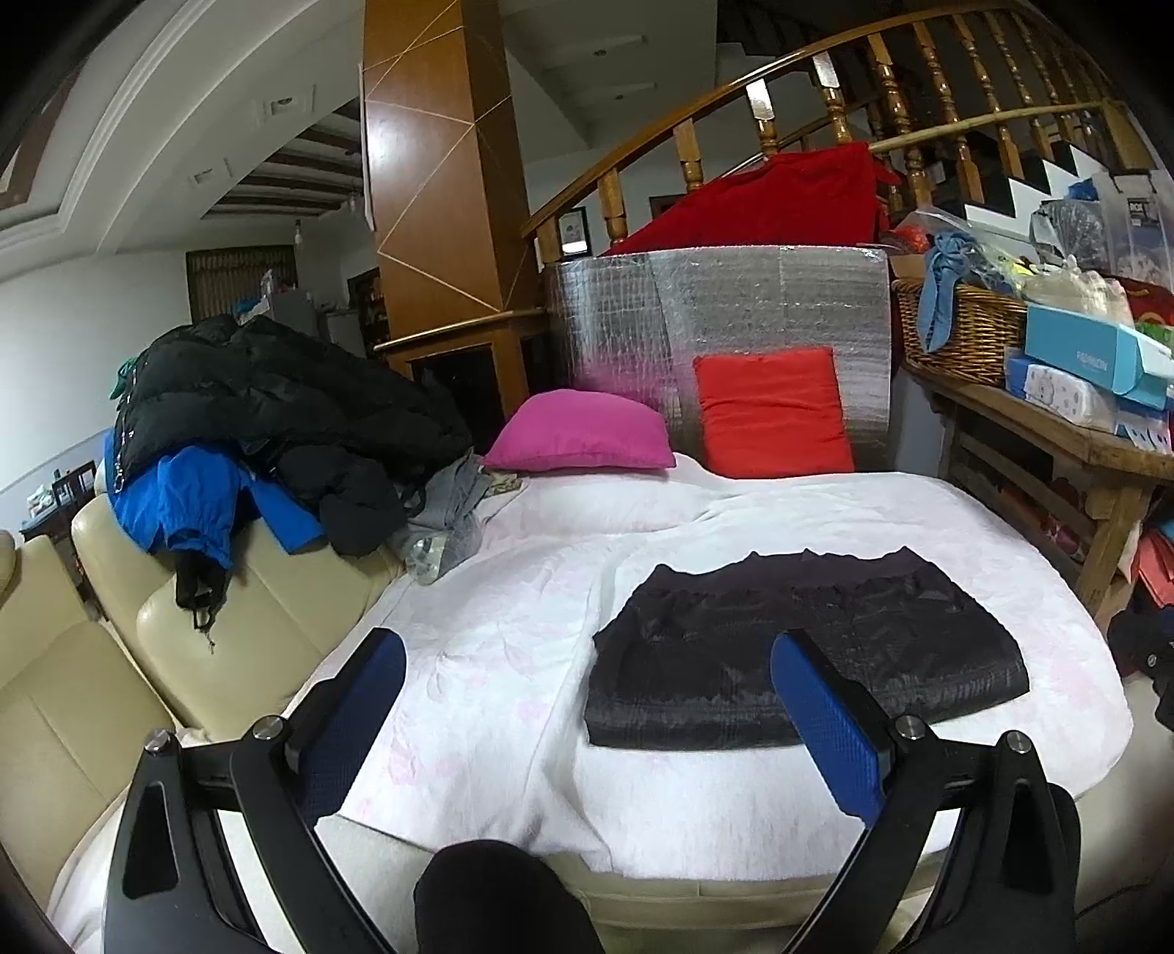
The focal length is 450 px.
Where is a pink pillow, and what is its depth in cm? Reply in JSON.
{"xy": [560, 428], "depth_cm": 91.9}
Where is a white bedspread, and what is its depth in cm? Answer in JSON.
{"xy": [483, 750], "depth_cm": 44.1}
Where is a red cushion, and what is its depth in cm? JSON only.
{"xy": [772, 415], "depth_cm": 107.3}
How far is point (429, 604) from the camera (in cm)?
73.9
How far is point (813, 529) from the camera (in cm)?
73.7
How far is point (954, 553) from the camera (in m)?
0.58
